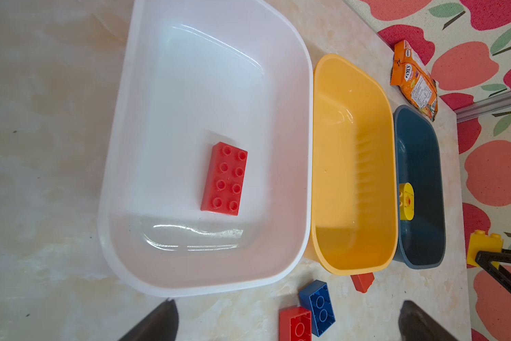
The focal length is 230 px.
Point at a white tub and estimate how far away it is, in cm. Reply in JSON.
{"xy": [216, 81], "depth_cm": 25.0}
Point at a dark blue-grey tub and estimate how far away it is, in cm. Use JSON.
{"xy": [420, 243], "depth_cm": 43.5}
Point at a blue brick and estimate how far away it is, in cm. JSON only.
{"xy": [314, 296], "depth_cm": 28.0}
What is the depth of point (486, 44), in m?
0.538
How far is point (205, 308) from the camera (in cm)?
22.0
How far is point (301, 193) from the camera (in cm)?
23.4
